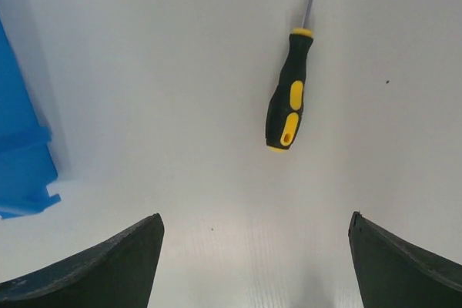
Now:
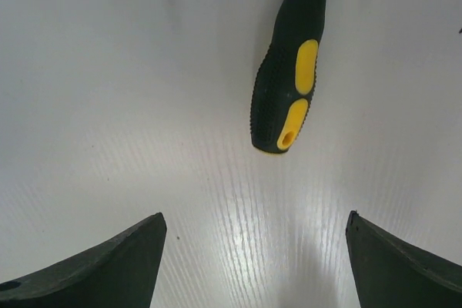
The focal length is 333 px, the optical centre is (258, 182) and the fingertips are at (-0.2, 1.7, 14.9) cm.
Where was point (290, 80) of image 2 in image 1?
[286, 101]
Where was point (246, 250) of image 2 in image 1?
[261, 243]
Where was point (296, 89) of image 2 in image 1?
[290, 106]
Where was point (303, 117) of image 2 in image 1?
[296, 125]
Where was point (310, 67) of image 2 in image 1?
[299, 94]
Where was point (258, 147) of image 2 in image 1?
[269, 145]
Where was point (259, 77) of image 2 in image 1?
[270, 104]
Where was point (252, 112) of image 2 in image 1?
[266, 125]
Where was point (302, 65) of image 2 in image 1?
[294, 93]
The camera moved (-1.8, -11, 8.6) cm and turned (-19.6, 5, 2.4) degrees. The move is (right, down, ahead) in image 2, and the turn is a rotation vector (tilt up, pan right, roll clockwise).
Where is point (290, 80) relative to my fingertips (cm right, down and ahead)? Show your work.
Same point in image 1: (286, 101)
Lens distortion: small
Without the rotation = (286, 101) rotated by (19.6, -5, -2.4) degrees = (252, -37)
Parallax in y = -37 - 80 = -117 px
Pixels from centre = -37 - 182 = -219 px
Depth = (focal length * move down - pixels from centre * move ahead) / parallax = (333 * (-11) - (-219) * 8.6) / (-117) = (-3663 - (-1883.4)) / (-117) = -1779.6 / (-117) = 15.2 cm
Right of the camera = (x - centre x) * depth / focal length = (290 - 258) * 15.2 / 333 = 1.5 cm
Down from the camera = (y - centre y) * depth / focal length = (80 - 182) * 15.2 / 333 = -4.7 cm
From the fingertips = (right, down, depth) - fingertips = (1.5, -4.7, 15.2) - (-0.2, 1.7, 14.9) = (1.7, -6.4, 0.3) cm
Would the fingertips close on that exact spot? no
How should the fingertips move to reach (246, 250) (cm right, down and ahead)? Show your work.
Same point in image 1: (261, 243)
Lens distortion: small
Without the rotation = (261, 243) rotated by (19.6, -5, -2.4) degrees = (232, 128)
Parallax in y = 128 - 250 = -122 px
Pixels from centre = 128 - 182 = -54 px
Depth = (focal length * move down - pixels from centre * move ahead) / parallax = (333 * (-11) - (-54) * 8.6) / (-122) = (-3663 - (-464.4)) / (-122) = -3198.6 / (-122) = 26.2 cm
Right of the camera = (x - centre x) * depth / focal length = (246 - 258) * 26.2 / 333 = -0.9 cm
Down from the camera = (y - centre y) * depth / focal length = (250 - 182) * 26.2 / 333 = 5.4 cm
From the fingertips = (right, down, depth) - fingertips = (-0.9, 5.4, 26.2) - (-0.2, 1.7, 14.9) = (-0.7, 3.7, 11.3) cm
Would the fingertips close on that exact spot? no
